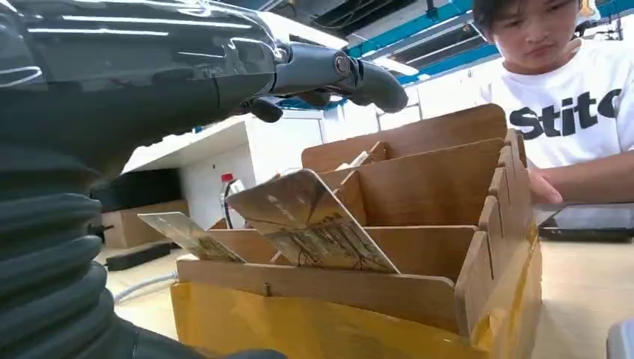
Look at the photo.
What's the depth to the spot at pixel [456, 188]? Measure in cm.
About 20.5 centimeters.
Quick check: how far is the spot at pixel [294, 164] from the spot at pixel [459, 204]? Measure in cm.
About 44.3 centimeters.
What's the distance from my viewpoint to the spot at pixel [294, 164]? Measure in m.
About 0.622 meters.
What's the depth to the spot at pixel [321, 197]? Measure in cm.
About 10.6 centimeters.
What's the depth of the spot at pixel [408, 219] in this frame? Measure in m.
About 0.225 meters.
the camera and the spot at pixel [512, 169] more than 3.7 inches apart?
Yes.
